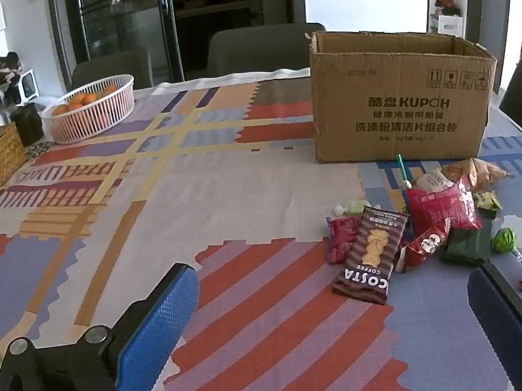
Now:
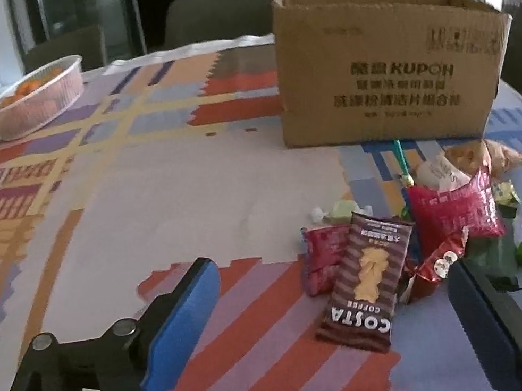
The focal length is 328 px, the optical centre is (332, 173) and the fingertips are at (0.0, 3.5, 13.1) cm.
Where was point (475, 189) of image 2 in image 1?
[456, 190]
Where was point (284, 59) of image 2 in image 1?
[317, 94]
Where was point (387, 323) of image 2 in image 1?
[385, 282]
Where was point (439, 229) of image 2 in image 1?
[427, 219]
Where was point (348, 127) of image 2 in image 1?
[366, 148]
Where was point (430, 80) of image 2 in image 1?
[430, 111]
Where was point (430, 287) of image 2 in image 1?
[418, 259]
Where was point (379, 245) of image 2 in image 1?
[382, 228]
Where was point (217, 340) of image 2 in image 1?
[255, 294]
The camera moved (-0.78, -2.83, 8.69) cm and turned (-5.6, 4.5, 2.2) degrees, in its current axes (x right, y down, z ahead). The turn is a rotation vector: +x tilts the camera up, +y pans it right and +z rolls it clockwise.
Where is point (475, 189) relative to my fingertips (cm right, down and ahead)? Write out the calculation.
Same point in image 1: (456, 190)
Lens distortion: small
With the camera's turn undone = (456, 190) rotated by (5.6, -4.5, -2.2) degrees = (427, 154)
Parallax in x = 427 - 475 = -48 px
Pixels from centre = 427 - 332 = 95 px
Depth = (focal length * move right - pixels from centre * move ahead) / parallax = (328 * (-0.78) - 95 * 8.69) / (-48) = (-255.84 - 825.55) / (-48) = -1081.39 / (-48) = 22.5 cm
Right of the camera ≈ 10.5 cm
Down from the camera ≈ 1.2 cm
From the fingertips = (right, down, depth) - fingertips = (10.5, 1.2, 22.5) - (0.0, 3.5, 13.1) = (10.5, -2.3, 9.4) cm
Between the fingers? no
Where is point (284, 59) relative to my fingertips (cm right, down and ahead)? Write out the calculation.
Same point in image 1: (317, 94)
Lens distortion: small
With the camera's turn undone = (317, 94) rotated by (5.6, -4.5, -2.2) degrees = (286, 60)
Parallax in x = 286 - 284 = 2 px, too small to triangulate
Depth ≈ 27.7 cm
Right of the camera ≈ -4.3 cm
Down from the camera ≈ -10.1 cm
From the fingertips = (right, down, depth) - fingertips = (-4.3, -10.1, 27.7) - (0.0, 3.5, 13.1) = (-4.3, -13.6, 14.6) cm
Between the fingers? no
